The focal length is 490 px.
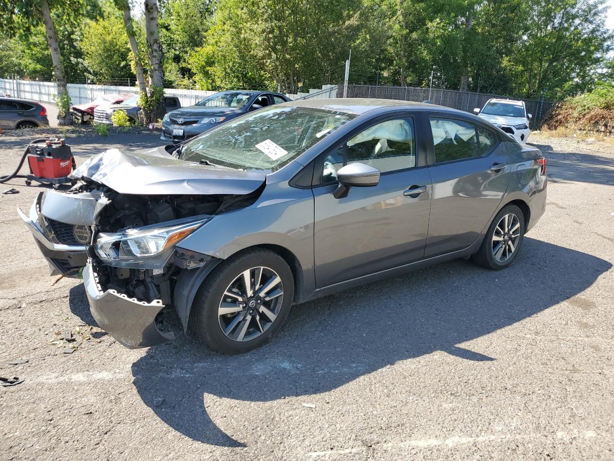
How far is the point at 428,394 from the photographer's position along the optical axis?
123 inches

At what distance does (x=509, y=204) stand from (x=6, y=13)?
18.3 m

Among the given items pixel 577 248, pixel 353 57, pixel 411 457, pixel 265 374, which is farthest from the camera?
pixel 353 57

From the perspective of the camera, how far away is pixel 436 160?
4.39 metres

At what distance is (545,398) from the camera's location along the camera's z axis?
3.15 meters

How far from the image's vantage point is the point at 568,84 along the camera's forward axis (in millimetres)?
40438

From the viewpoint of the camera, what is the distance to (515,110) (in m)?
18.2

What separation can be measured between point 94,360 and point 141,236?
98 cm

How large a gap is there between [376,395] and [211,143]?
2629 millimetres

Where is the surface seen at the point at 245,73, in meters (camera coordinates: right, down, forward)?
(-3.84, -9.84, 30.83)

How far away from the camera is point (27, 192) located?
7559 mm

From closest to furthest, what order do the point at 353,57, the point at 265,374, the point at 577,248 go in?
the point at 265,374 → the point at 577,248 → the point at 353,57

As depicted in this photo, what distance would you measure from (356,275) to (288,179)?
1023 millimetres

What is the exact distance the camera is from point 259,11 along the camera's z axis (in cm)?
2423

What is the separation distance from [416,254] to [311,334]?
4.12 ft

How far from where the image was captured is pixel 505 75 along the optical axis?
41031 millimetres

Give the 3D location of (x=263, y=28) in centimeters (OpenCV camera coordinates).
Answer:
(-215, -999, 2430)

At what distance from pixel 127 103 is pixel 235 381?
67.9 feet

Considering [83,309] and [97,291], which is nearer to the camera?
[97,291]

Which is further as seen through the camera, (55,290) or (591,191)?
(591,191)

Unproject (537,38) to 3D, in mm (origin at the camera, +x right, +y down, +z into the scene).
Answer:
(18291, -15239, 39000)

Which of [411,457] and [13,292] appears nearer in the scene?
[411,457]

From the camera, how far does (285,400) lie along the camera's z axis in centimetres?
301
